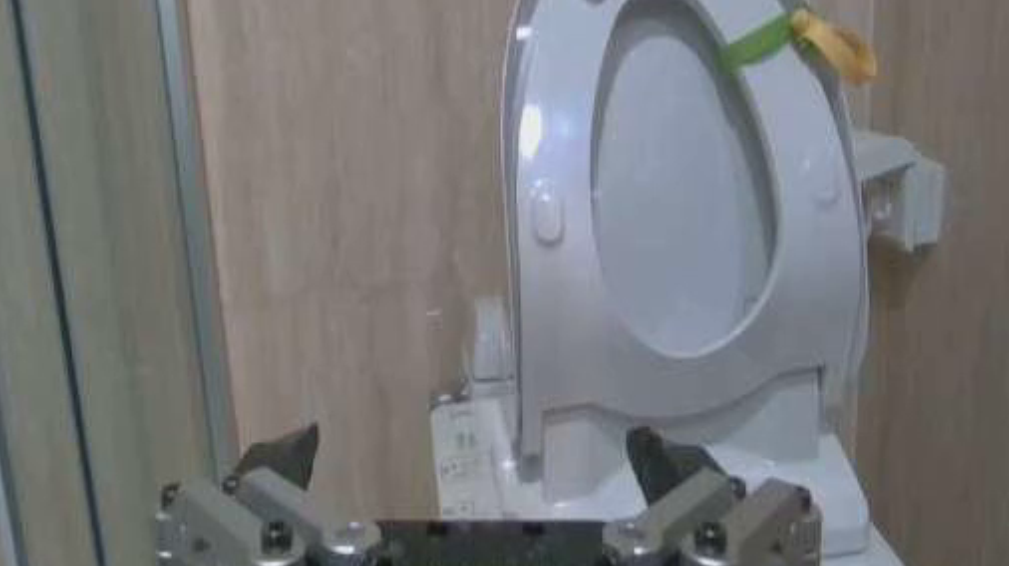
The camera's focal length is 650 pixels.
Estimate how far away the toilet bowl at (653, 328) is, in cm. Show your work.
Actual span: about 47.2 cm
Edges: (468, 374), (866, 276)
Span in pixels = sqrt((866 - 468)^2 + (374 - 276)^2) = 410 px
Depth = focal length * actual span / span in pixels = 650 * 47.2 / 410 = 74.8 cm
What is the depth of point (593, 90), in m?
0.692
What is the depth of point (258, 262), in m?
1.011
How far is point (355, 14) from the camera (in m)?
0.974
